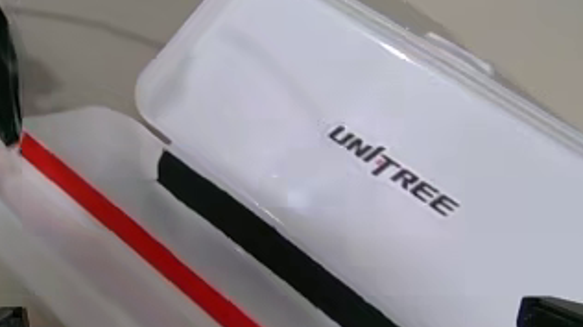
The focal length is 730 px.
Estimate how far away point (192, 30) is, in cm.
27.3
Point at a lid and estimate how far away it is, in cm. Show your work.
Pixel: (447, 200)
Edge pixels: (341, 280), (476, 68)
Apparent size = √((476 − 341)² + (280 − 68)²) = 251 px
Real size ≈ 8.2 cm
Depth = focal length × real size ÷ apparent size = 730 × 8.2 ÷ 251 = 23.8 cm
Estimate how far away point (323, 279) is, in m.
0.25
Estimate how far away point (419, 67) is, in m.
0.24
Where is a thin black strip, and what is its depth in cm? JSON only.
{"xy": [194, 191], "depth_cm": 27.4}
